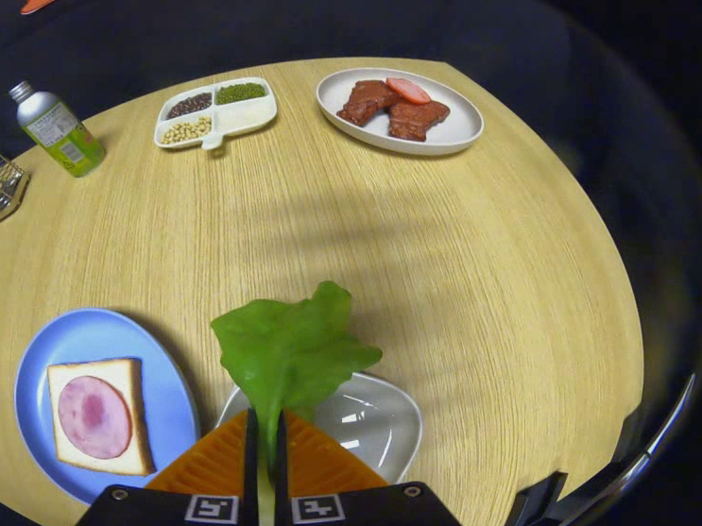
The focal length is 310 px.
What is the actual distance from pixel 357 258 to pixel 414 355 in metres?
0.099

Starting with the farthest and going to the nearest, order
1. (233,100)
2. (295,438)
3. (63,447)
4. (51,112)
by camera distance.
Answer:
(233,100) → (51,112) → (63,447) → (295,438)

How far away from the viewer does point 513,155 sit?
1.097 feet

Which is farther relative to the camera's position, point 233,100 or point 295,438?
point 233,100

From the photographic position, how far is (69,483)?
0.111m

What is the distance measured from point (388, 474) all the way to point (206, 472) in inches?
6.11

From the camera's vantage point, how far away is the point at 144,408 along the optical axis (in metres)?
0.173

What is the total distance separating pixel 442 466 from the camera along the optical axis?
18.3cm

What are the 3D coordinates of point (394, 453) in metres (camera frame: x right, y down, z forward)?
(0.041, 0.149, 0.179)

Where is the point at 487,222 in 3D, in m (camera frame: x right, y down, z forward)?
(0.135, -0.046, 0.279)

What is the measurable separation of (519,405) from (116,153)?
0.571 meters

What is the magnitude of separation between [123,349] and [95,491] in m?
0.165

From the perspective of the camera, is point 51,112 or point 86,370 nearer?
point 86,370

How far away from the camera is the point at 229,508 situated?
0.166 feet

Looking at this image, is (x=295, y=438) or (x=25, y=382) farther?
(x=25, y=382)

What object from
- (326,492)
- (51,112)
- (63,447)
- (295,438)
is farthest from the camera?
(51,112)

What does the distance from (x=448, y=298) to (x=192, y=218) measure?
245 mm

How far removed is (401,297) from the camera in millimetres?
241

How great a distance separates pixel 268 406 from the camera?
0.125 meters

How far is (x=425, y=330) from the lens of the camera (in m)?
0.231

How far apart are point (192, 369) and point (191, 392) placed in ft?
0.099

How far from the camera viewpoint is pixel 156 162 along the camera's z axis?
0.305 metres

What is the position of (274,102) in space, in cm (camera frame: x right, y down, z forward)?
(-7.9, -23.4, 33.4)
